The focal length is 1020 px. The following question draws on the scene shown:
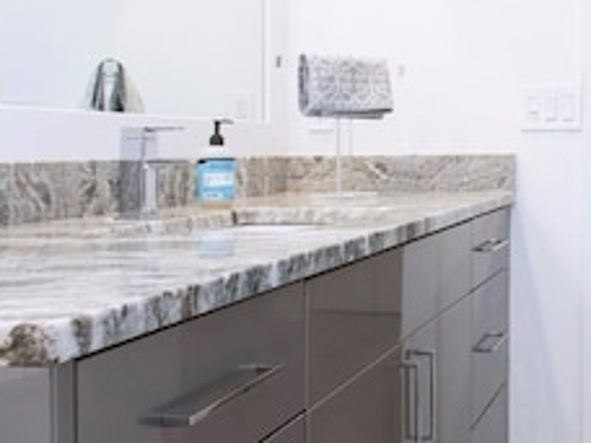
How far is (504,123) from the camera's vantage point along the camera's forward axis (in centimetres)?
269

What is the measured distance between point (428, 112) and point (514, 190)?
1.04ft

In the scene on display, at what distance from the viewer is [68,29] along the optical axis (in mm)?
1929

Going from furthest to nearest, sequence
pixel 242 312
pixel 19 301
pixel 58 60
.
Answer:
pixel 58 60, pixel 242 312, pixel 19 301

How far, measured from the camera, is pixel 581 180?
8.63ft

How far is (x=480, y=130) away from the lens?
2.71 meters

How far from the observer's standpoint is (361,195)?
8.61 feet

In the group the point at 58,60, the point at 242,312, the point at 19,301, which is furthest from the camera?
the point at 58,60

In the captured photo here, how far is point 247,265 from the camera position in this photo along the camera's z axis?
1.03m

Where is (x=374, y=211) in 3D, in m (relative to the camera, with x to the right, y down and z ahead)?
(0.16, -0.02, 1.97)

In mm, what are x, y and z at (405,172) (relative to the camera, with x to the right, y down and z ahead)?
(303, -135, 2757)

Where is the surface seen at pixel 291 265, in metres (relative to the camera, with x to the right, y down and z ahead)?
(0.00, 0.05, 1.10)

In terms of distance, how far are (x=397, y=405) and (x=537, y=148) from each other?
1267mm

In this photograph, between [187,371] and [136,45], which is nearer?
[187,371]

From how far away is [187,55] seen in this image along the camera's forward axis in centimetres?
237

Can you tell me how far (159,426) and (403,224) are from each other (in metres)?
0.78

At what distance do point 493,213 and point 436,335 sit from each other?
0.65 metres

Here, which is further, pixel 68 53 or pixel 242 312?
pixel 68 53

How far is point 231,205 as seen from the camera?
221cm

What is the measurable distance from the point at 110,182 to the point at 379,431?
787mm

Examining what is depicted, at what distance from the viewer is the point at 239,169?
2.53 meters

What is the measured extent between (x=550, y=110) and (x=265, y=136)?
2.52ft

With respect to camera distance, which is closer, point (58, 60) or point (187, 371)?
point (187, 371)
